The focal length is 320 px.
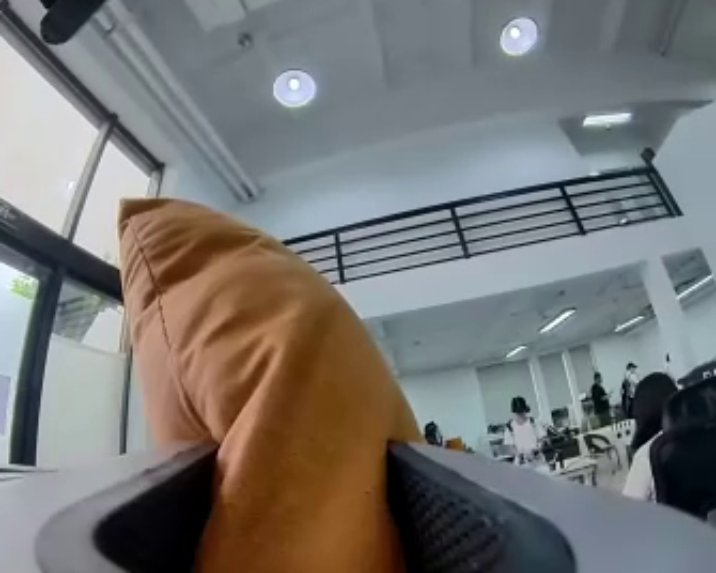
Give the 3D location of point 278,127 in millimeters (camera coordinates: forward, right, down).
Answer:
(4966, -1272, -2694)

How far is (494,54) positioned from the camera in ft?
15.03

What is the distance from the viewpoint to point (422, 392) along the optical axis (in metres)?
7.81

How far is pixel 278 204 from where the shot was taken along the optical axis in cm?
473.9

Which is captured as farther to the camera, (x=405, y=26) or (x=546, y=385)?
(x=546, y=385)

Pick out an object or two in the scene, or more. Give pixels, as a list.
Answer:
- orange fabric (261,437)

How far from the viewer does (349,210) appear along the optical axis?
14.640 feet

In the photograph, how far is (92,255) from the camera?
7.646 ft

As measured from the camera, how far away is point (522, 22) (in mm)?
3140

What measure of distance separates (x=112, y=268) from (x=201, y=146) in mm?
2182

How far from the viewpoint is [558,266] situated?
352.6 cm

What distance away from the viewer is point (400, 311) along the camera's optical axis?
3663 millimetres

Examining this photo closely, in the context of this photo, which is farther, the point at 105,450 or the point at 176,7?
the point at 176,7

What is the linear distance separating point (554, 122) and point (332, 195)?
3.69 meters

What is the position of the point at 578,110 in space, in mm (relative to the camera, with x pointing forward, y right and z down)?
(4278, 3498, -2682)

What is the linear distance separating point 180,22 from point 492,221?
4.83 metres

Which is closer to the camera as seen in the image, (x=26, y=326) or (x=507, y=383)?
(x=26, y=326)

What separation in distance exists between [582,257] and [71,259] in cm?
525.0
